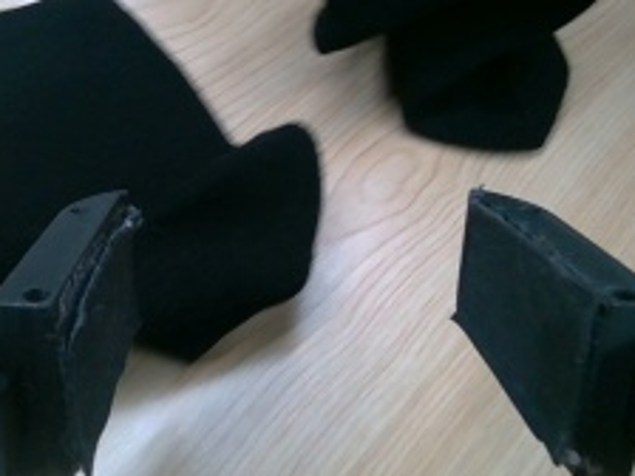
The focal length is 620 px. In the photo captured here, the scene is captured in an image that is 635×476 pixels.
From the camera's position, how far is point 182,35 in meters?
0.213

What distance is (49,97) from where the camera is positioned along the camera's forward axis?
0.555 feet

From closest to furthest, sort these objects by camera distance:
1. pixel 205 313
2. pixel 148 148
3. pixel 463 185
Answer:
pixel 205 313, pixel 148 148, pixel 463 185

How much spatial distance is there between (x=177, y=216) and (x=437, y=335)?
7.2 centimetres

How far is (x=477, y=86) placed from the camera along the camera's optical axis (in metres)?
0.208

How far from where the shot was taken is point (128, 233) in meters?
0.093

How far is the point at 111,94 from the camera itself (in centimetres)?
17.5

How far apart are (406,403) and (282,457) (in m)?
0.033

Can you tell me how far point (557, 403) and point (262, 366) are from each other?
82 millimetres

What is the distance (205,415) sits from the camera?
0.466 feet

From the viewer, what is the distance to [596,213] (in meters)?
0.193

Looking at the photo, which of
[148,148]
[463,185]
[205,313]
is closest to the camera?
[205,313]

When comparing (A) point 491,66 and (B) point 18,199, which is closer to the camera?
(B) point 18,199

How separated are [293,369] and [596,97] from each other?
14.7 centimetres

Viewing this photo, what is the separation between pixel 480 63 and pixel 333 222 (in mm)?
75

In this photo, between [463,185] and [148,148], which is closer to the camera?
[148,148]

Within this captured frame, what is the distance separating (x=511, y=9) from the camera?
0.191 metres

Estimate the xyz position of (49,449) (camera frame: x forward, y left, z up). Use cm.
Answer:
(7.0, 3.2, -2.5)

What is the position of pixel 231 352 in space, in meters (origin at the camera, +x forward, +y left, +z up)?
(0.152, 0.022, -0.028)

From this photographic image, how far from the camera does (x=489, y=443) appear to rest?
0.150 meters

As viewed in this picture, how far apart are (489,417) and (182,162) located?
101 mm

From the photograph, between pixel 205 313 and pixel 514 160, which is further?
pixel 514 160

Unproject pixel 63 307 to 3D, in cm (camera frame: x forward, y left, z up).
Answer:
(6.9, 3.0, -0.8)
